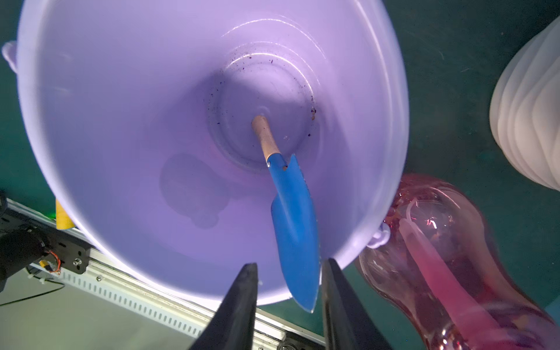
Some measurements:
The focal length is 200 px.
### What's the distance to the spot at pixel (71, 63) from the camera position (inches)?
4.4 inches

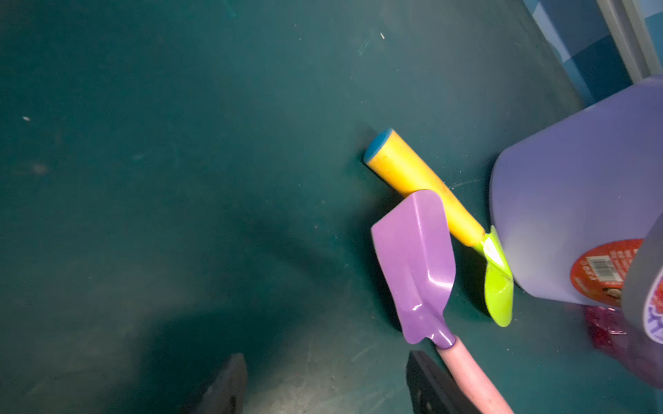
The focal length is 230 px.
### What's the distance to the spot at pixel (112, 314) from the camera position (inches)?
3.4 inches

